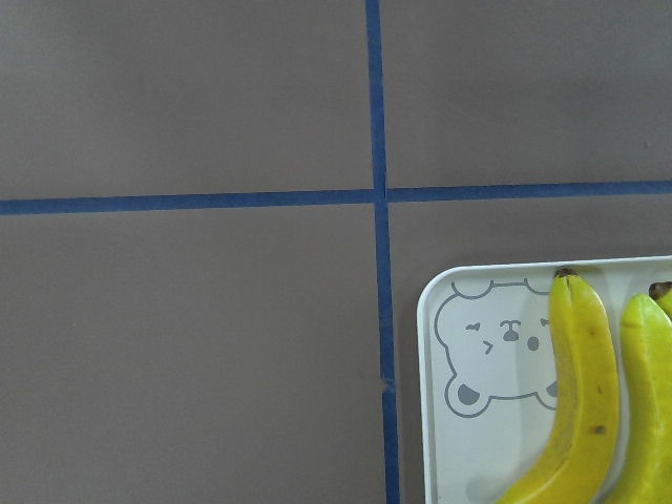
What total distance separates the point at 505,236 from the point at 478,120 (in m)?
0.088

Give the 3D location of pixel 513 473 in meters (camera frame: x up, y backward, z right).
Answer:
(-0.161, -0.359, 0.131)

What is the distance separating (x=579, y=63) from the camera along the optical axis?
0.363 meters

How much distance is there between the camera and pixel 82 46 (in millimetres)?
330

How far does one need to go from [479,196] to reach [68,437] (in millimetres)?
332

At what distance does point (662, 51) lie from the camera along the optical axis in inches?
14.54

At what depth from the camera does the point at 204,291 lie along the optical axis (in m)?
0.339

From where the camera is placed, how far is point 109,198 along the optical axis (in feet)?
1.091

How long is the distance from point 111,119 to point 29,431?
21.9 cm

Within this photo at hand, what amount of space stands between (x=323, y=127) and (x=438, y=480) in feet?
0.872

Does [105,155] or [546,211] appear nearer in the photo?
[105,155]

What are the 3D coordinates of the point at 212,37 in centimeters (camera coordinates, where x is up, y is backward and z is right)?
(15.1, -33.8, -8.6)

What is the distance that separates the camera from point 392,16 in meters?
0.350

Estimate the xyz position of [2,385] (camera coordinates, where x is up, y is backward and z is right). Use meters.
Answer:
(-0.088, -0.327, -0.224)

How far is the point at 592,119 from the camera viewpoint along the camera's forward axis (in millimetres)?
365

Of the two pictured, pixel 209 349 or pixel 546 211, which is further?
pixel 546 211

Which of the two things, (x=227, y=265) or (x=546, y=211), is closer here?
(x=227, y=265)

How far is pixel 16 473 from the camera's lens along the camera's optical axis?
328 millimetres

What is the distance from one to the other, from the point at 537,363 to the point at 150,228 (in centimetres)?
29.5

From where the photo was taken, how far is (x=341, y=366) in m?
0.348

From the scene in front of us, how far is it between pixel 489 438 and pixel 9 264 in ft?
1.169
